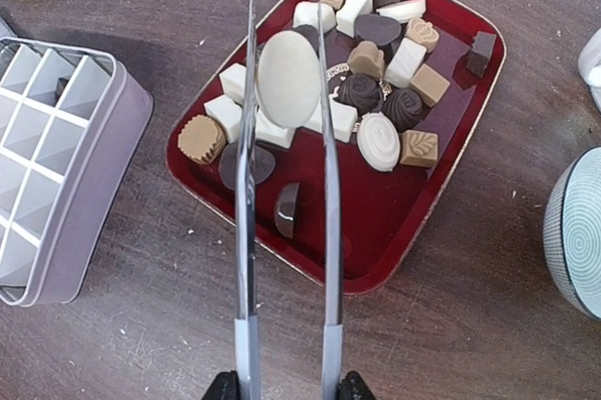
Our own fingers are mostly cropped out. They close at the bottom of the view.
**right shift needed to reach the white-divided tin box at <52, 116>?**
No.

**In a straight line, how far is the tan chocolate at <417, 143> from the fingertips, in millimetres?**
Approx. 165 mm.

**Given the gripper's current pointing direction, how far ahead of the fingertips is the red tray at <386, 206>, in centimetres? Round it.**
Approx. 13 cm.

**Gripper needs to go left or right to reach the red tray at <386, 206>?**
Right.

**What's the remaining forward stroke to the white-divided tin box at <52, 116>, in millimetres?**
Approx. 140 mm.

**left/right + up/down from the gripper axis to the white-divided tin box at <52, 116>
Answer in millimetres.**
162 mm to the left, then 64 mm up.

